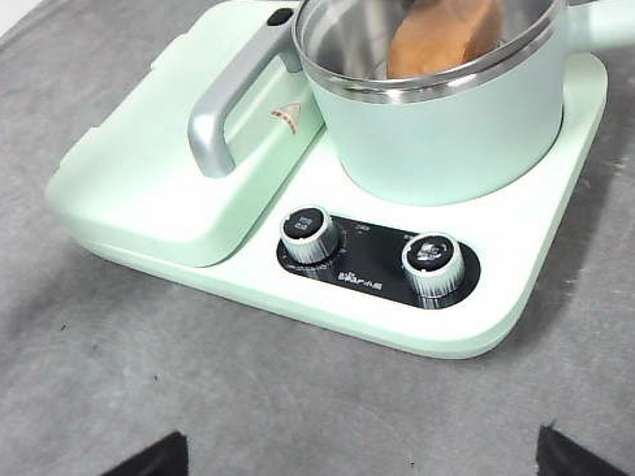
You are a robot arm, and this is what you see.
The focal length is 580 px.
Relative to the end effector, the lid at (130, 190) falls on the left.
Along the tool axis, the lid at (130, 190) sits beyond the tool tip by 300mm.
